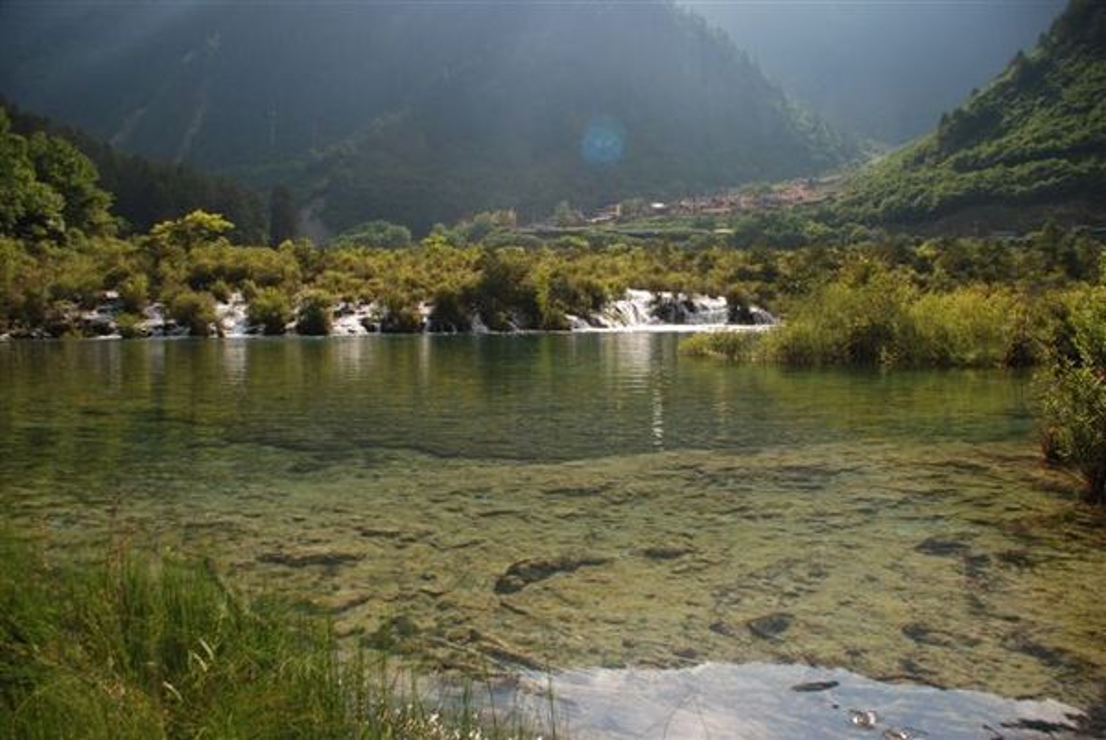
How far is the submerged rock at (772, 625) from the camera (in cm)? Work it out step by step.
Endpoints: (748, 629), (793, 617)
True size ≈ 36.2 cm
Size in pixels = √((793 − 748)² + (629 − 617)²) = 47 px
Focal length ≈ 990 px
Depth = focal length × true size ÷ size in pixels = 990 × 36.2 ÷ 47 = 762.5 cm
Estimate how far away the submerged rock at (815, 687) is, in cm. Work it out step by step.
Endpoints: (791, 688), (839, 684)
True size ≈ 30.7 cm
Size in pixels = √((839 − 791)² + (688 − 684)²) = 48 px
Depth = focal length × true size ÷ size in pixels = 990 × 30.7 ÷ 48 = 633.2 cm
